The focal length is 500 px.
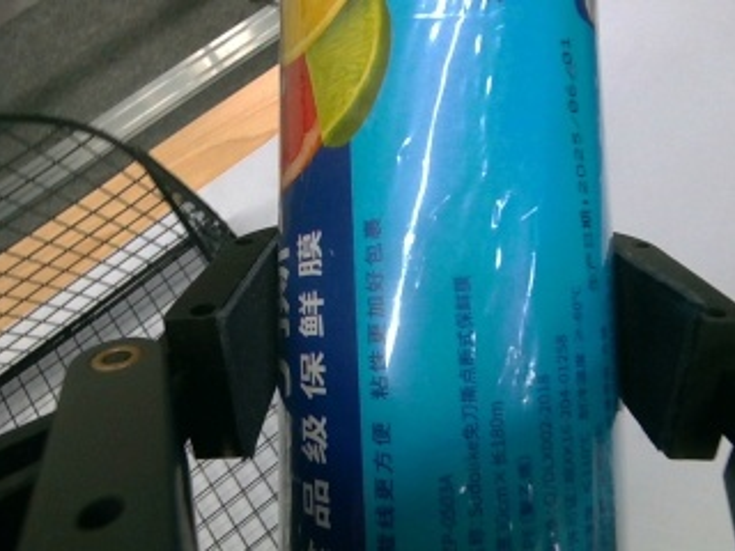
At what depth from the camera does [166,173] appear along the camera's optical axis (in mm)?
251

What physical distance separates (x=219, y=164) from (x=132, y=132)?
3.120 ft

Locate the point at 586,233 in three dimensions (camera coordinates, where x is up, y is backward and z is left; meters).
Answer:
(0.007, -0.078, -0.035)

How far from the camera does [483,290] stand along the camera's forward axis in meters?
0.075

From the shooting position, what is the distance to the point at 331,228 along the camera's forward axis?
0.262 ft

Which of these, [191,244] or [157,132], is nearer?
[191,244]

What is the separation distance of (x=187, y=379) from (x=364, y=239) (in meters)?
0.035

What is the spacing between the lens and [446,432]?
7.3 cm

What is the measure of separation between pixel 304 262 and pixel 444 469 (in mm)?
39

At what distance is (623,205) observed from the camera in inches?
11.48

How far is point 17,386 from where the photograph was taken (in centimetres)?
31.6

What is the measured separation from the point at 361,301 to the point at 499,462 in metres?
0.032

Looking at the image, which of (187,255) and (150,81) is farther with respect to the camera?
(150,81)

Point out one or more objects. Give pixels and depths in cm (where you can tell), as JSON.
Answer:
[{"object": "roll", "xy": [446, 276], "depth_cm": 7.5}, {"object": "black wire basket", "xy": [58, 230]}]

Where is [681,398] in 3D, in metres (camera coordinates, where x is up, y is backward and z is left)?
(-0.019, -0.075, -0.050)

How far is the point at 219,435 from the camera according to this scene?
0.083 m

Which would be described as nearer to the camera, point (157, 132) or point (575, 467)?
point (575, 467)

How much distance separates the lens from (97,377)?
7.2 cm
